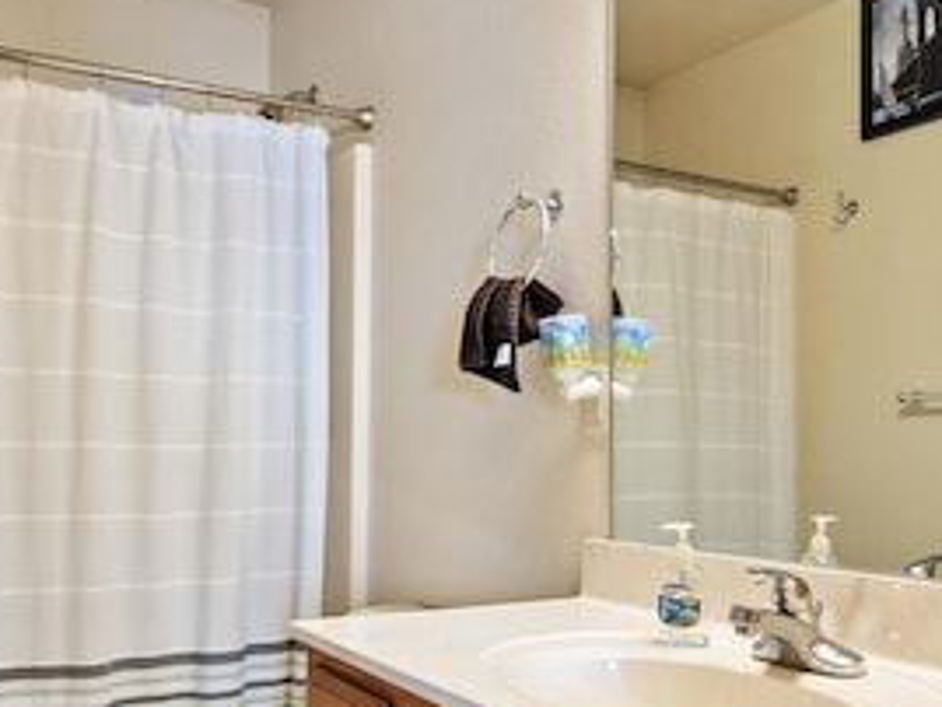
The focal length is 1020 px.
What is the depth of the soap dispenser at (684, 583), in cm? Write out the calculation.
Edge pixels: (669, 522), (683, 645)
True size: about 17.8 cm
Apparent size = sqrt((683 - 669)^2 + (645 - 522)^2) = 124 px
Distance = focal length * true size / apparent size = 1020 * 17.8 / 124 = 146.4 cm
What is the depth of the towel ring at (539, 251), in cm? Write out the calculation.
Edge pixels: (552, 187), (518, 277)
True size: about 18.0 cm
Apparent size = sqrt((552 - 518)^2 + (277 - 187)^2) = 96 px
Distance = focal length * true size / apparent size = 1020 * 18.0 / 96 = 191.2 cm
